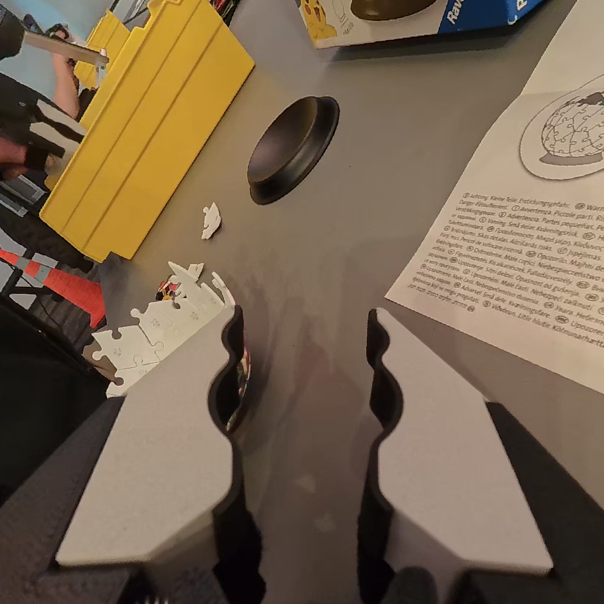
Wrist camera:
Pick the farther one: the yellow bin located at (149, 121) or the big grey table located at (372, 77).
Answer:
the yellow bin
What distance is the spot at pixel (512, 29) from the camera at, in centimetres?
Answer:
22.0 centimetres
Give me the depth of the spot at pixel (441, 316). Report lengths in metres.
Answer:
0.167 metres
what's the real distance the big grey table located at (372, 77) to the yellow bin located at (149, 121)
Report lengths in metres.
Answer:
0.273 metres
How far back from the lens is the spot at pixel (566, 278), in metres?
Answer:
0.139 metres
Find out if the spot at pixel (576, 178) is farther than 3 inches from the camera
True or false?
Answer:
true
